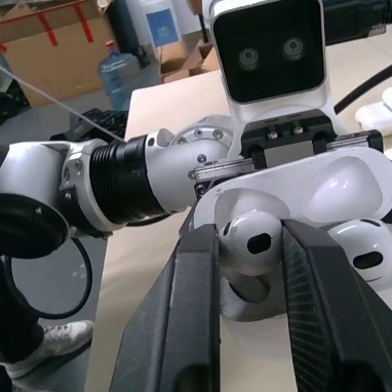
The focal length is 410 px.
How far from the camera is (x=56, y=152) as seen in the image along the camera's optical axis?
27.8 cm

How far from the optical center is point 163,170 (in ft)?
0.819

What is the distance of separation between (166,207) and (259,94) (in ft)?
0.394

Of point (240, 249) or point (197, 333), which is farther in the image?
point (240, 249)

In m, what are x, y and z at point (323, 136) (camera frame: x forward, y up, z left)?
(0.157, 0.023, -0.051)

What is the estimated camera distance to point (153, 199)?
26.0cm

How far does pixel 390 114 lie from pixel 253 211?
1.131ft

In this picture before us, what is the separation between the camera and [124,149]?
265 mm

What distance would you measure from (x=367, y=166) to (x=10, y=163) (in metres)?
0.227

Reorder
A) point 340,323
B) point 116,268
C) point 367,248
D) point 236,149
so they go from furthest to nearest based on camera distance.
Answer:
point 116,268
point 236,149
point 367,248
point 340,323

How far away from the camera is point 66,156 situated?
0.277m

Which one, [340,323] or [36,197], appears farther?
[36,197]

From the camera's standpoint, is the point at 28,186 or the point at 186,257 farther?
the point at 28,186

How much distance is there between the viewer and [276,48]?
0.489 ft

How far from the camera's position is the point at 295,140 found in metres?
0.155

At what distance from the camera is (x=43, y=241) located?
262 mm

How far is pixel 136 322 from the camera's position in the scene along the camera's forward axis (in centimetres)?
6.5

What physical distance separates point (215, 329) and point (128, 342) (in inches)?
0.54

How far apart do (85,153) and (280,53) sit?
0.529 feet

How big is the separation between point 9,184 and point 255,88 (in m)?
0.174

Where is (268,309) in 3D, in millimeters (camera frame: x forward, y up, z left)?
(110, -32, -20)

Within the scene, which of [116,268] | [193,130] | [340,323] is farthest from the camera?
[116,268]

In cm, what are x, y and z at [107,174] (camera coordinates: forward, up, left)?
(26.3, 1.4, 5.6)
